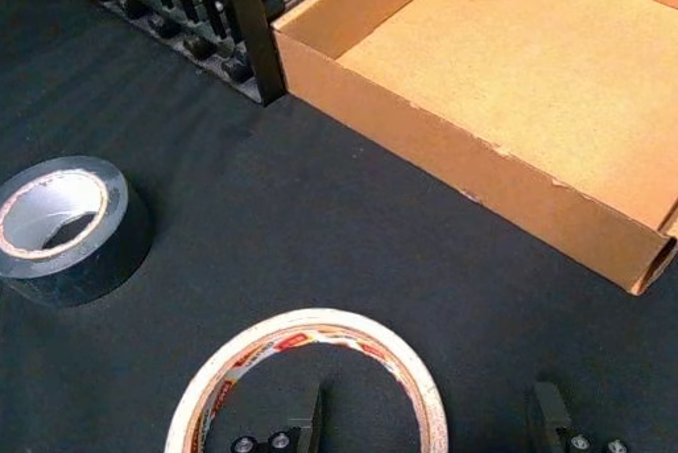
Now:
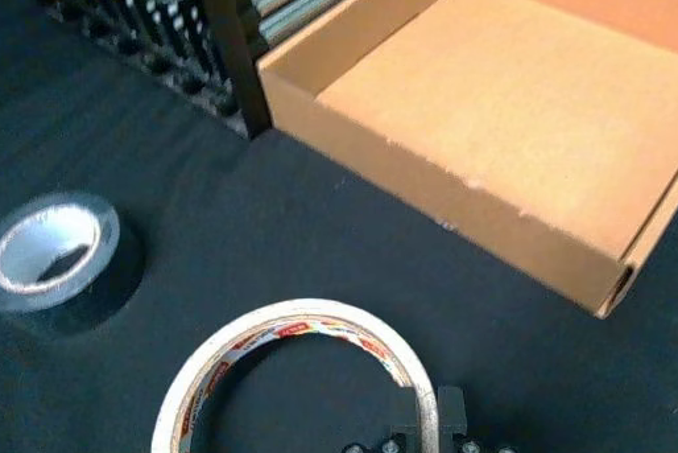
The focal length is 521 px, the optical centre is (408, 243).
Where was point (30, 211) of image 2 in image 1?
[35, 176]
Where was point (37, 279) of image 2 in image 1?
[42, 245]
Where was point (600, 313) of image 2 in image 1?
[634, 290]
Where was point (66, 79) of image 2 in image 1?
[71, 43]
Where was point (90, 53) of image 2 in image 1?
[96, 16]
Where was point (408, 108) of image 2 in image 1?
[429, 76]
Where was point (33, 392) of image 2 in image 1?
[38, 364]
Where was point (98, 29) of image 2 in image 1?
out of view
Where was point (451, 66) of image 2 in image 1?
[474, 33]
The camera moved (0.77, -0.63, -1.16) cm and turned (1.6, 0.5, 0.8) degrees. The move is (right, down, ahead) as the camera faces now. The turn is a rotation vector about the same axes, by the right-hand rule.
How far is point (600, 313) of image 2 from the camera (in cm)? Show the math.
In image 1: (634, 290)
Lens distortion: small
Corrected for the turn = (634, 290) rotated by (-1.6, -0.5, -0.8) degrees = (630, 301)
Disparity in x = 630 − 600 = 30 px
Pixels from centre = 630 − 408 = 222 px
Depth = (focal length × move right − pixels from centre × move ahead) ÷ disparity = (521 × 0.77 − 222 × (-1.16)) ÷ 30 = (401.17 − (-257.52)) ÷ 30 = 658.69 ÷ 30 = 22.0 cm
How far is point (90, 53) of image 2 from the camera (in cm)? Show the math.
In image 1: (96, 16)
Lens distortion: small
Corrected for the turn = (96, 16) rotated by (-1.6, -0.5, -0.8) degrees = (90, 36)
Disparity in y = 36 − 53 = -17 px
Pixels from centre = 36 − 243 = -207 px
Depth = (focal length × move down − pixels from centre × move ahead) ÷ disparity = (521 × (-0.63) − (-207) × (-1.16)) ÷ (-17) = (-328.23 − 240.12) ÷ (-17) = -568.35 ÷ (-17) = 33.4 cm
